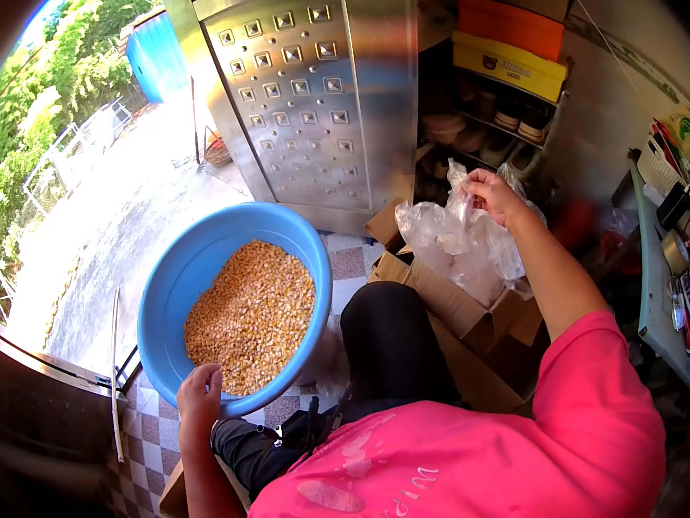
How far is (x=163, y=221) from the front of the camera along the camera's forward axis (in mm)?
1777

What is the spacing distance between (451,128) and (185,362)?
3.258ft

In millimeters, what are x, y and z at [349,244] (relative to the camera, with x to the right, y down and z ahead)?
(19, -60, 1097)

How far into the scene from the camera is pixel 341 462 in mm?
208

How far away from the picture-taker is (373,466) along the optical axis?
0.641 feet

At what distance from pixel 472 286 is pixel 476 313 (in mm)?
51

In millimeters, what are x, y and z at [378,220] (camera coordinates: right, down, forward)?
(89, -103, 698)

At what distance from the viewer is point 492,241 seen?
0.488 meters

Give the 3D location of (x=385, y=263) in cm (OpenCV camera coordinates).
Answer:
(10.7, 1.3, 68.9)

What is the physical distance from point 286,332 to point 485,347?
1.479ft

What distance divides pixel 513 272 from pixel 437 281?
15.5 centimetres

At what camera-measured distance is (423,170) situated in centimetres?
96.5

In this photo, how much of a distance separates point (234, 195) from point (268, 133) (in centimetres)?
110.0

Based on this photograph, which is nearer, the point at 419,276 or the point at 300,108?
the point at 419,276

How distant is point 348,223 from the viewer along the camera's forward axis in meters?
1.156

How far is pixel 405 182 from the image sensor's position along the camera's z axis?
776 millimetres

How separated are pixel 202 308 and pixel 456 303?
0.597 m

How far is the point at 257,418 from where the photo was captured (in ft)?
2.351

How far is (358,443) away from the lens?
0.232m
